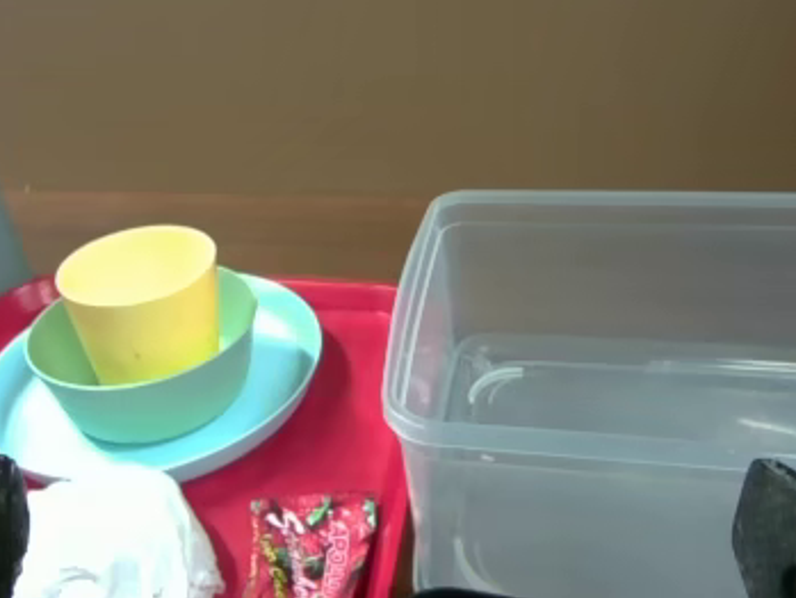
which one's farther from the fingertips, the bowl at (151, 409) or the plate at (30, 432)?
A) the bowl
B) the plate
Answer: B)
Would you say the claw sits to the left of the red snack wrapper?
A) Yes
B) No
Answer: B)
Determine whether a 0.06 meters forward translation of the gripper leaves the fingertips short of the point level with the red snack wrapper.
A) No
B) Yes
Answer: B)
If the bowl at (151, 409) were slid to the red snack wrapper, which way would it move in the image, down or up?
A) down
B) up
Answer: A)
